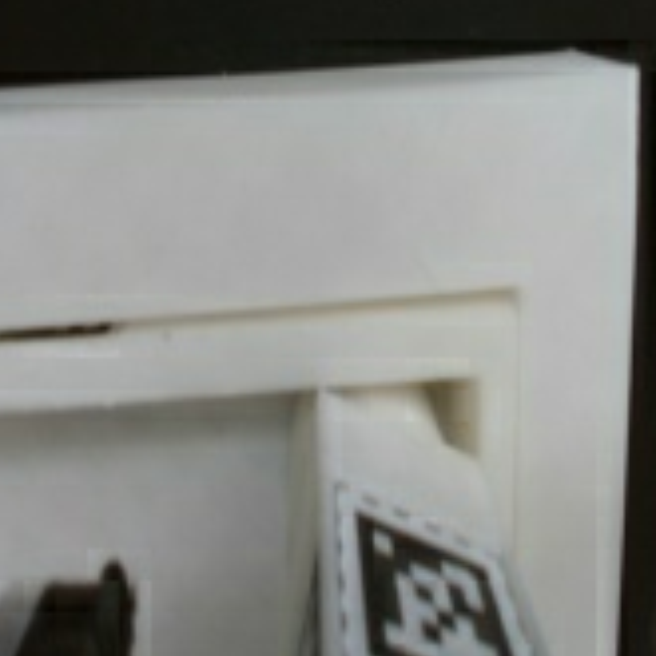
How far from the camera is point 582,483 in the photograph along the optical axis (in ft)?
0.380

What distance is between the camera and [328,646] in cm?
7.4

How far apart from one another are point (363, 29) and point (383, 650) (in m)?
0.077

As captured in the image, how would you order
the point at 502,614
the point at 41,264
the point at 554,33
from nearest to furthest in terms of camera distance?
1. the point at 502,614
2. the point at 41,264
3. the point at 554,33

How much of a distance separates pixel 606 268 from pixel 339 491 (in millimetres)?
53

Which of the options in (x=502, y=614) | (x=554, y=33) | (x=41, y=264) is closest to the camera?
(x=502, y=614)

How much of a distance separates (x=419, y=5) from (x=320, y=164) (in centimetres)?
3.8

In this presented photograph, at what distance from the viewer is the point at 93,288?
0.349 ft

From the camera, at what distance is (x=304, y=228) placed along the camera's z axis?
106 mm

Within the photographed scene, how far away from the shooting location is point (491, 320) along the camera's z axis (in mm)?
110

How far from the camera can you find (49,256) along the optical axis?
0.105m

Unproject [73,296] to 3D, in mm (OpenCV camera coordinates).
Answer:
(-42, -3, 107)

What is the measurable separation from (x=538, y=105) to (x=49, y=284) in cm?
8.3

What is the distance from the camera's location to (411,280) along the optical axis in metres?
0.108

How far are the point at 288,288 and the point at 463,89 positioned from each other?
0.115 ft

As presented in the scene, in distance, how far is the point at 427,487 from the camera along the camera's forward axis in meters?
0.101

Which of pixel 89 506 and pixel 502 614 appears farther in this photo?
pixel 89 506

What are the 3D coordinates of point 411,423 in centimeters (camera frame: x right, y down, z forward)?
(1.5, 1.0, 11.3)

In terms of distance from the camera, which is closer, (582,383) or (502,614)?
(502,614)

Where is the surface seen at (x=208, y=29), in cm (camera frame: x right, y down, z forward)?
(-2.4, -3.4, 12.7)

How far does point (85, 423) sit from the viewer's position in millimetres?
137
